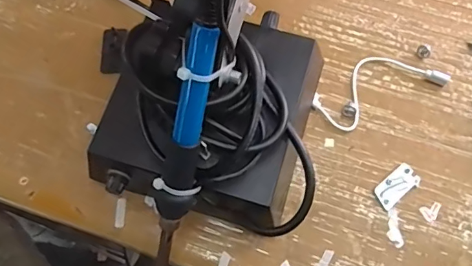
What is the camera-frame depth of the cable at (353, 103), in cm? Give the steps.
Opposite edges: (328, 123), (437, 70)
Actual span parallel to the image plane ≈ 9.5 cm
Span in the image = sqrt((437 - 328)^2 + (123 - 70)^2) = 121 px
Focal length ≈ 460 px
Depth = focal length * actual span / span in the image = 460 * 9.5 / 121 = 36.1 cm
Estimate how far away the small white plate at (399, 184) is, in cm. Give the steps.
Opposite edges: (379, 202), (414, 170)
Actual span parallel to the image plane ≈ 3.4 cm
Span in the image = sqrt((414 - 379)^2 + (202 - 170)^2) = 47 px
Depth = focal length * actual span / span in the image = 460 * 3.4 / 47 = 33.3 cm
